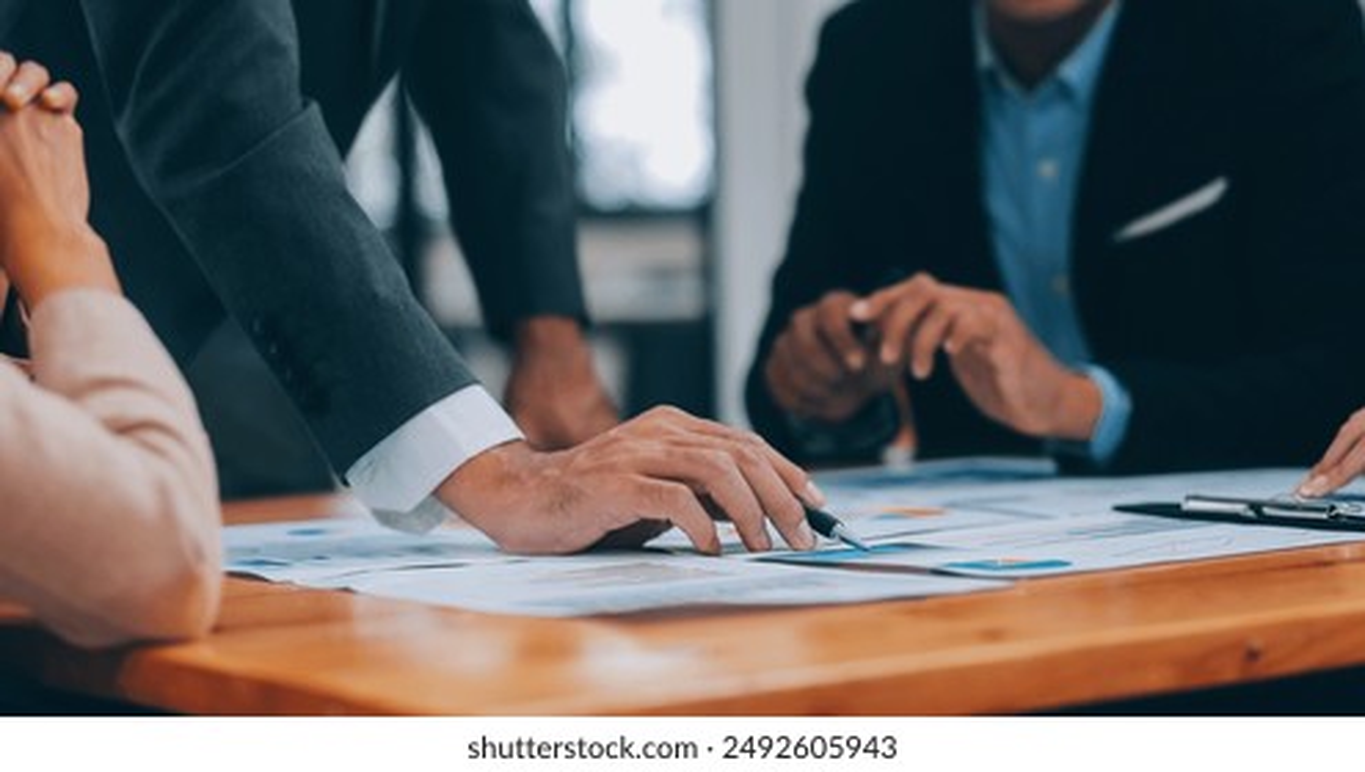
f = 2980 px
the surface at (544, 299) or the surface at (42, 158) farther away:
The surface at (544, 299)
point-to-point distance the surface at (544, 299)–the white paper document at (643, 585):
0.59 meters
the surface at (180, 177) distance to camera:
1.45 meters
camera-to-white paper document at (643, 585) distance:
1.32 meters
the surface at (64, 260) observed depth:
1.31 meters
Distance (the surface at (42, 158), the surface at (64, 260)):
0.07 meters
